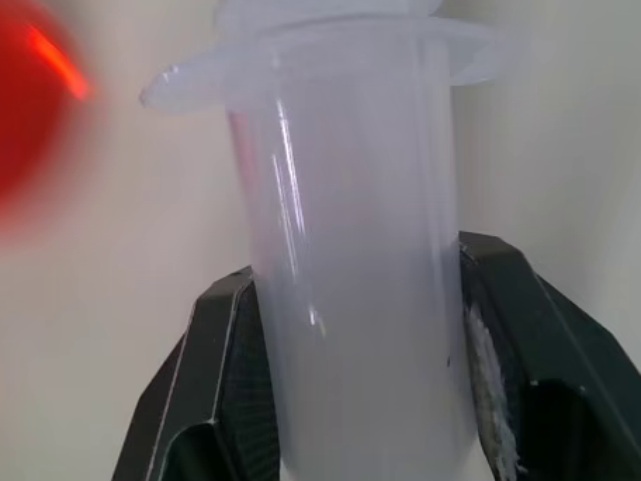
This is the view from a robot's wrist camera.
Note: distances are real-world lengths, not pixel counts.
Straight-line distance, the point at x=308, y=58 to the point at x=413, y=241?
Answer: About 2.9 centimetres.
Measure the straight-line distance from the point at x=297, y=71 to the point at x=423, y=274.
Answer: About 3.3 centimetres.
How distant is the point at x=276, y=97 from the point at x=498, y=255?
Answer: About 3.8 centimetres.
Does the point at x=423, y=274 fall at a range of less than 3 centimetres from the camera? (Y/N)
Answer: N.
